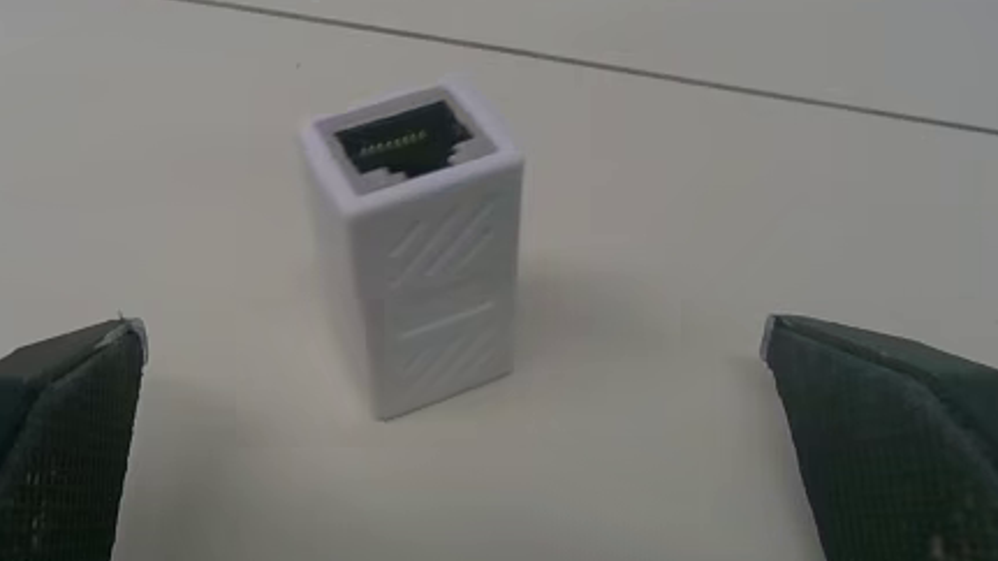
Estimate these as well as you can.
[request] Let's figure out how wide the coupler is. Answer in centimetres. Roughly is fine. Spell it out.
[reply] Two centimetres
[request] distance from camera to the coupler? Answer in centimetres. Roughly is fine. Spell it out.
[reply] Ten centimetres
